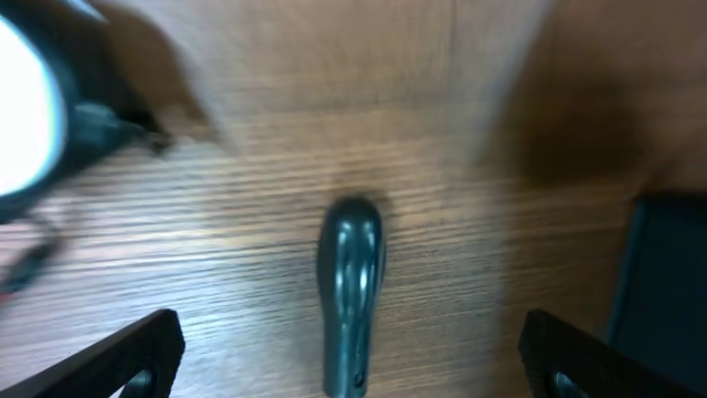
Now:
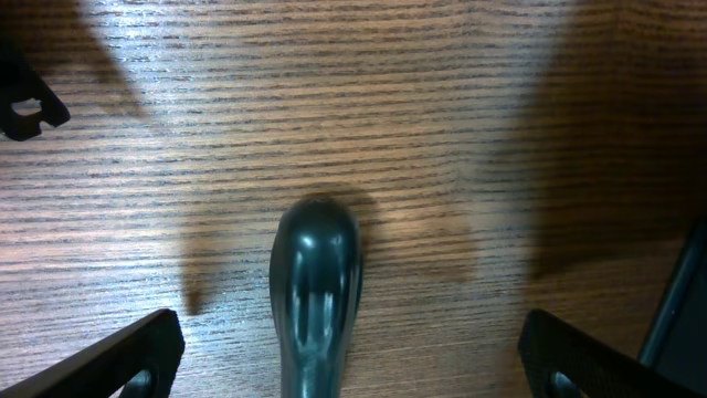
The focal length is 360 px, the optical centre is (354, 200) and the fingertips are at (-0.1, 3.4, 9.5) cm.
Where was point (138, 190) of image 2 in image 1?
[213, 198]
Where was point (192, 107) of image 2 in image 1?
[255, 133]
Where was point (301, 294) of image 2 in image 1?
[343, 272]
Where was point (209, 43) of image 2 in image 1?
[269, 87]
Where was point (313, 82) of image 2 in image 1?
[343, 111]
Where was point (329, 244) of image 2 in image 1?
[363, 230]
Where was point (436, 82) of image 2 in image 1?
[431, 108]
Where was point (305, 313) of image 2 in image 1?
[346, 291]
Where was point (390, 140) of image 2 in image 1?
[399, 153]
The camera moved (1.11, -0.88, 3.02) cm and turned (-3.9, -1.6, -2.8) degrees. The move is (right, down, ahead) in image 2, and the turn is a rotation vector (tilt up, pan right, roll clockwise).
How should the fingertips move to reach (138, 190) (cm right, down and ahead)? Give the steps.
Same point in image 1: (213, 198)
Lens distortion: small
Corrected for the turn = (213, 198) rotated by (3.9, 1.6, 2.8) degrees = (225, 167)
Disparity in x = 225 - 138 = 87 px
Pixels from centre = 225 - 354 = -129 px
Depth = (focal length * move right - pixels from centre * move ahead) / disparity = (360 * 1.11 - (-129) * 3.02) / 87 = (399.6 - (-389.58)) / 87 = 789.18 / 87 = 9.1 cm
Right of the camera = (x - centre x) * depth / focal length = (138 - 354) * 9.1 / 360 = -5.5 cm
Down from the camera = (y - centre y) * depth / focal length = (190 - 200) * 9.1 / 360 = -0.3 cm
From the fingertips = (right, down, depth) - fingertips = (-5.5, -0.3, 9.1) - (-0.1, 3.4, 9.5) = (-5.4, -3.7, -0.4) cm
Between the fingers? no
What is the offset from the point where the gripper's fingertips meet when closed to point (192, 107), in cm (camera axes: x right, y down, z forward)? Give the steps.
Same point in image 1: (255, 133)
Lens distortion: small
Corrected for the turn = (255, 133) rotated by (3.9, 1.6, 2.8) degrees = (268, 103)
Disparity in x = 268 - 192 = 76 px
Pixels from centre = 268 - 354 = -86 px
Depth = (focal length * move right - pixels from centre * move ahead) / disparity = (360 * 1.11 - (-86) * 3.02) / 76 = (399.6 - (-259.72)) / 76 = 659.32 / 76 = 8.7 cm
Right of the camera = (x - centre x) * depth / focal length = (192 - 354) * 8.7 / 360 = -3.9 cm
Down from the camera = (y - centre y) * depth / focal length = (107 - 200) * 8.7 / 360 = -2.2 cm
From the fingertips = (right, down, depth) - fingertips = (-3.9, -2.2, 8.7) - (-0.1, 3.4, 9.5) = (-3.8, -5.6, -0.8) cm
Between the fingers? no
